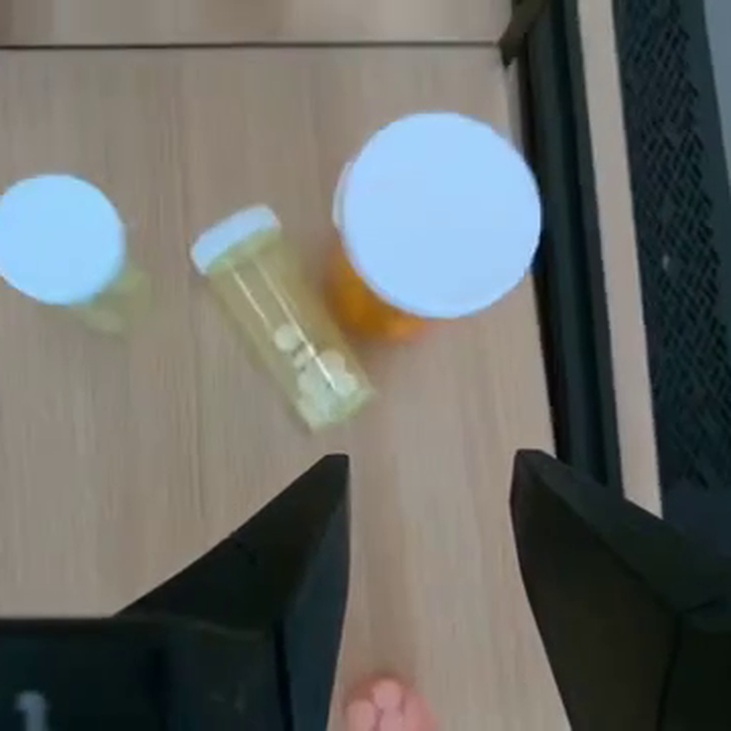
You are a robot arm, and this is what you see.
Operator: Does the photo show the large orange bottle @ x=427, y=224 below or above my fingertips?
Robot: The large orange bottle @ x=427, y=224 appears above the fingertips in the photo.
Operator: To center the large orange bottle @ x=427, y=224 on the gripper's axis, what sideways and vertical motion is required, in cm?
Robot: The gripper should go 0.2 cm right and 3.5 cm up.
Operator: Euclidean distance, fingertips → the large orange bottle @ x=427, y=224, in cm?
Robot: About 6.1 cm straight-line.
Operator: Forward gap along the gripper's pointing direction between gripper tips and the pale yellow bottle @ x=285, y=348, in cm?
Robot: 9.5 cm more.
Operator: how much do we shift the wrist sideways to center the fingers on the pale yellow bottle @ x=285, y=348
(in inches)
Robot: About 1.4 in left.
